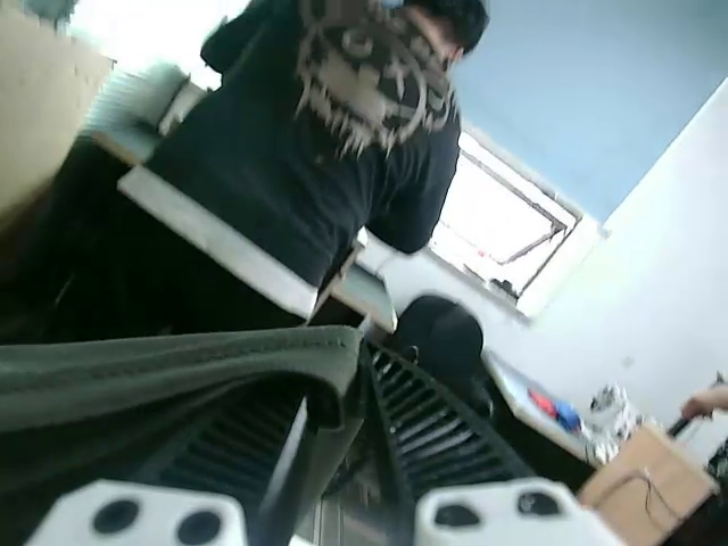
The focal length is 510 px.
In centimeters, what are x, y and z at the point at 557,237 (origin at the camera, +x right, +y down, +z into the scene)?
(82.7, -16.5, 233.7)

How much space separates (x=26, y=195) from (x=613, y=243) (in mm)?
2265

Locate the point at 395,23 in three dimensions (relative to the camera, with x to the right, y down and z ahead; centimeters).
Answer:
(3.1, -40.6, 83.5)

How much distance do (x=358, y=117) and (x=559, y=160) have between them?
160.8cm

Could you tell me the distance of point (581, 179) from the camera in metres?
2.23

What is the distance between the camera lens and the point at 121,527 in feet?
0.24

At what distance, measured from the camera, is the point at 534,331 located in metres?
2.44

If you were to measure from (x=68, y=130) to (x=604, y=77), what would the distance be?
6.492 ft

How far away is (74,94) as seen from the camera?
146.4 cm

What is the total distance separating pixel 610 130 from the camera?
2169 millimetres

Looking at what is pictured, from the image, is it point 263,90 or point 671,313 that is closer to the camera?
point 263,90

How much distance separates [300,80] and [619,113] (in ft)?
5.86

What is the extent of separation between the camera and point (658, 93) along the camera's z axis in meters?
2.13

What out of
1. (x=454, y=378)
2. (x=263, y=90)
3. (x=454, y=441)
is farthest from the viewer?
(x=454, y=378)

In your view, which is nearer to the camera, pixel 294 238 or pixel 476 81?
pixel 294 238

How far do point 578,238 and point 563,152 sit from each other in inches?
15.44

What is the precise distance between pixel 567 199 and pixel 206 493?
235.2 cm

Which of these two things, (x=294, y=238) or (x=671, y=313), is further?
(x=671, y=313)

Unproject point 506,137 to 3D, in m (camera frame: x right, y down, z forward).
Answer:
(0.558, -0.582, 2.194)

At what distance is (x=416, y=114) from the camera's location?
0.87 metres

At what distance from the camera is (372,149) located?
0.86m

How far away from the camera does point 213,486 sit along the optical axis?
0.270 ft

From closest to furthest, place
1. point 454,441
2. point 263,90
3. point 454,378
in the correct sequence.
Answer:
point 454,441, point 263,90, point 454,378
